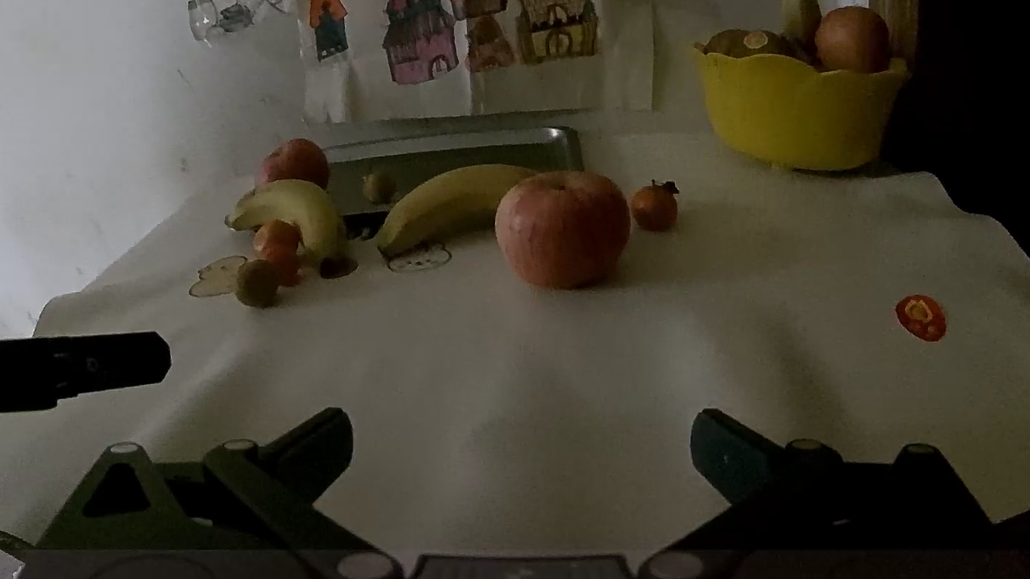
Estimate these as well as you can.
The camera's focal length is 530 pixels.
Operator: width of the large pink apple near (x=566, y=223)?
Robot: 0.068 meters
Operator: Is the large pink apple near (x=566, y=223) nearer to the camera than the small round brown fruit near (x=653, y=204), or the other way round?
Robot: the large pink apple
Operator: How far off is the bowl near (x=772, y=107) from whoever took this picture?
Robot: 0.363 meters
